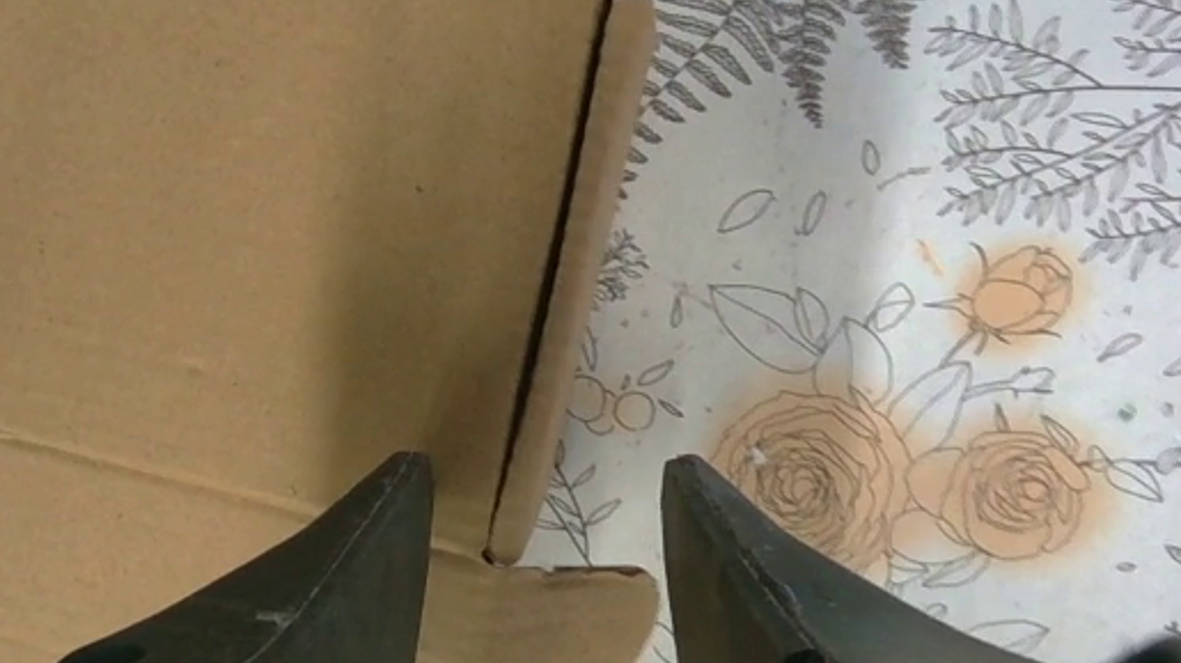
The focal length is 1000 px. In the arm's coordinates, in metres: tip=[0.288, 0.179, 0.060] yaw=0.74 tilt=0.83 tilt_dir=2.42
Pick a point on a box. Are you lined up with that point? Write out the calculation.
Box: pixel (228, 125)
Spot straight below the gripper: (550, 470)
Offset right in the picture: about -0.050 m
Offset up in the picture: about 0.054 m
Picture right, in the arm's axes = (cos(yaw), sin(yaw)) = (cos(0.74), sin(0.74)) = (0.738, 0.674)
Picture up, in the arm's axes = (-sin(yaw), cos(yaw)) = (-0.674, 0.738)
Move = offset right * picture right + offset up * picture up = -0.050 * (0.738, 0.674) + 0.054 * (-0.674, 0.738) = (-0.073, 0.006) m
New position = tip + move = (0.288, 0.179) + (-0.073, 0.006) = (0.215, 0.185) m
Length of the move = sqrt((-0.073)^2 + 0.006^2) = 0.073 m
Lined up (within 0.02 m)? 0.073 >= 0.02, so no
